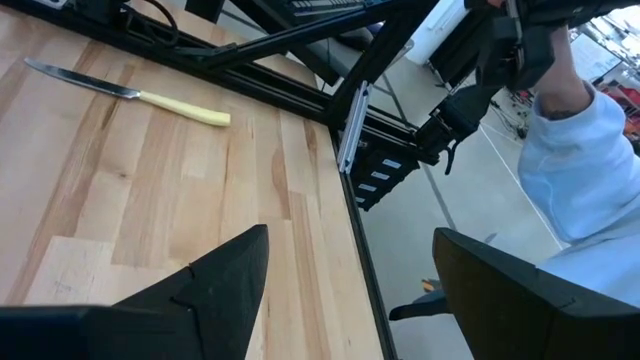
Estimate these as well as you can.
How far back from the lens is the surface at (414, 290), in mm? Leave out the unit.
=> 1719
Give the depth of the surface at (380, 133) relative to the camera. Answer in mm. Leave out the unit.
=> 637
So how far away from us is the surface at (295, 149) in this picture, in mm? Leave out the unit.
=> 491
